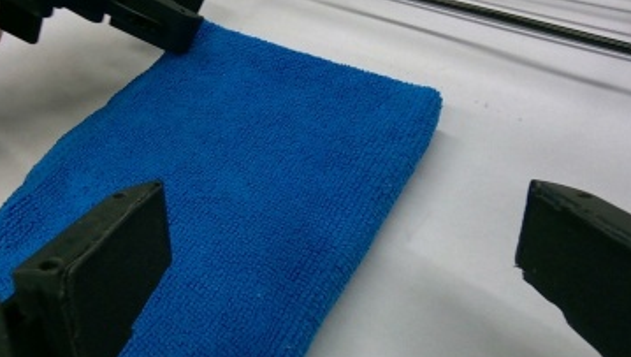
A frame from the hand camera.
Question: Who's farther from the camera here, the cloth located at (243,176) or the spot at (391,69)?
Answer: The spot at (391,69).

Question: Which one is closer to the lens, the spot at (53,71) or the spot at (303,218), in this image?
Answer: The spot at (303,218).

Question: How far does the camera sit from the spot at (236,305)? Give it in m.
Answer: 0.124 m.

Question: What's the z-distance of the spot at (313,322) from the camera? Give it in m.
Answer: 0.119 m.

